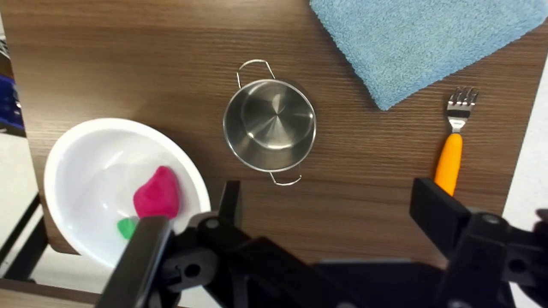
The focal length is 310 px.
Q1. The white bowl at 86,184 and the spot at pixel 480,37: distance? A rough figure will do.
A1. Around 51cm

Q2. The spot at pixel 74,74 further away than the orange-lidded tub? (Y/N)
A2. Not found

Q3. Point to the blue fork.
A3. Blue fork not found

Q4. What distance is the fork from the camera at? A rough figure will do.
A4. Around 35cm

